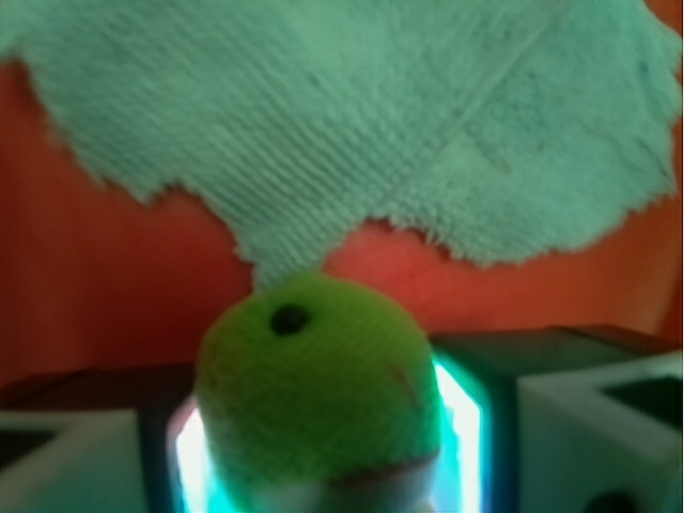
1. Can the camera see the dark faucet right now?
No
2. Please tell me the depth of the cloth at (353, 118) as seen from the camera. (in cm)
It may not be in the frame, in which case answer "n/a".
7.7 centimetres
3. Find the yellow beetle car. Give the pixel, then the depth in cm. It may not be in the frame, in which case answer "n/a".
n/a
